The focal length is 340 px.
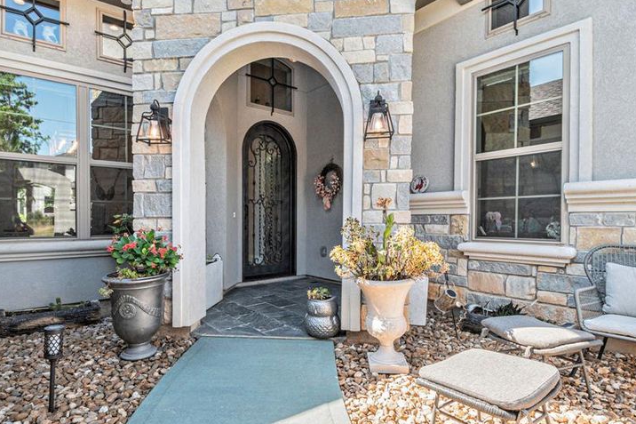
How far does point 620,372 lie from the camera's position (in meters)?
2.69

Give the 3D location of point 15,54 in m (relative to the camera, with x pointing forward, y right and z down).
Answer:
(3.45, -3.17, -1.64)

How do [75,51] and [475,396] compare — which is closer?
[475,396]

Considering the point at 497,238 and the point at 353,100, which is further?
the point at 497,238

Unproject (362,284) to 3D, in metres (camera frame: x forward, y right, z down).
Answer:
(2.52, 0.32, 0.53)

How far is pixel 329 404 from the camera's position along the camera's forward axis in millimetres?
2103

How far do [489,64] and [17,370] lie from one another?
5174mm

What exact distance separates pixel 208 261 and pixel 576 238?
12.1ft

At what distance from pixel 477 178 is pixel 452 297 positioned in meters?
1.39

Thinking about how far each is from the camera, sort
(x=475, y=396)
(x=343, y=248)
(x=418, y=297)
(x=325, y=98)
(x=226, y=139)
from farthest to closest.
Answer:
(x=325, y=98)
(x=226, y=139)
(x=418, y=297)
(x=343, y=248)
(x=475, y=396)

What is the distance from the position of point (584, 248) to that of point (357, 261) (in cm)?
219

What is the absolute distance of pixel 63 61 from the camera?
3.74 metres

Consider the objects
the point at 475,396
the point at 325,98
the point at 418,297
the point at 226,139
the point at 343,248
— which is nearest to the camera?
the point at 475,396

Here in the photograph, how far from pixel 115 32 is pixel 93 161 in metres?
1.58

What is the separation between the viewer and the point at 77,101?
3.84m

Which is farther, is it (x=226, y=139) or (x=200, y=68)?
(x=226, y=139)

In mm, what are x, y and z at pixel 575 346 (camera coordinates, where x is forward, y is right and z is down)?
(2310, 1641, 866)

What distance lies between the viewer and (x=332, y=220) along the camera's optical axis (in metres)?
5.48

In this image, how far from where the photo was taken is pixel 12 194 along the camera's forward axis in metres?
3.51

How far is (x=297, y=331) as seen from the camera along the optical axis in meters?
3.24

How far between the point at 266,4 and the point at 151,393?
10.6 feet

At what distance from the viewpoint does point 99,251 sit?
389cm

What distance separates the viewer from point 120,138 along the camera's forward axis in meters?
4.14
